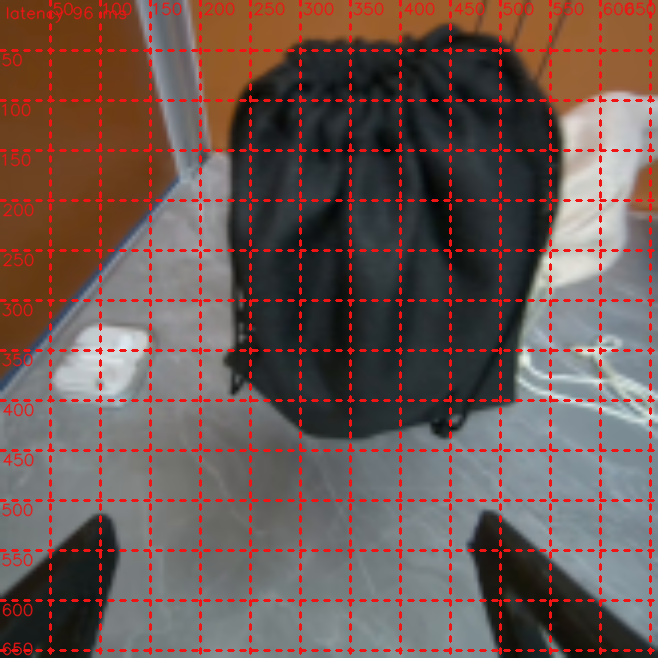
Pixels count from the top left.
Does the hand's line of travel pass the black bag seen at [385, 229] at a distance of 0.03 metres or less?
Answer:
no
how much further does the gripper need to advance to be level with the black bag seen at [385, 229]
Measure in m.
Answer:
Approx. 0.060 metres.
